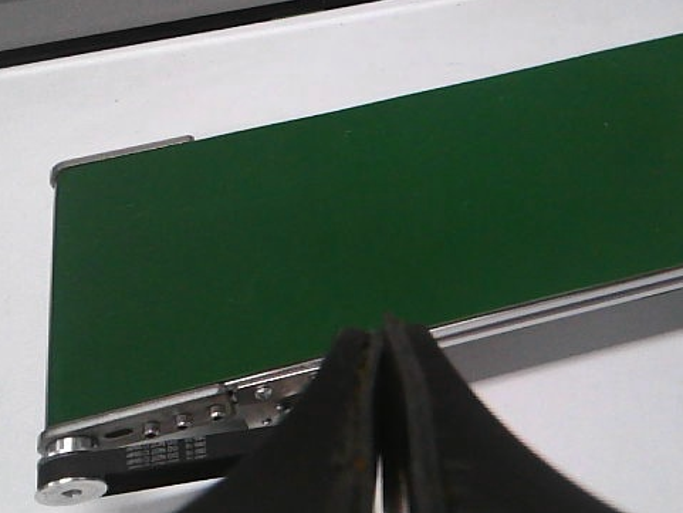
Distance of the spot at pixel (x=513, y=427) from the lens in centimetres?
35.5 cm
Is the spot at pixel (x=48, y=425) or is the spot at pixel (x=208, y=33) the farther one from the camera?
the spot at pixel (x=208, y=33)
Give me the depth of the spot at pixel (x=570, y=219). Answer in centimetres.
34.0 cm
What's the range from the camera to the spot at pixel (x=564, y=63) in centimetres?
40.0 cm
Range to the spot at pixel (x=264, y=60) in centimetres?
52.8 cm
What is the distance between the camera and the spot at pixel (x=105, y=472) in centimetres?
29.9 cm
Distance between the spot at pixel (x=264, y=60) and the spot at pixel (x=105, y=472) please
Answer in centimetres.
33.2 cm
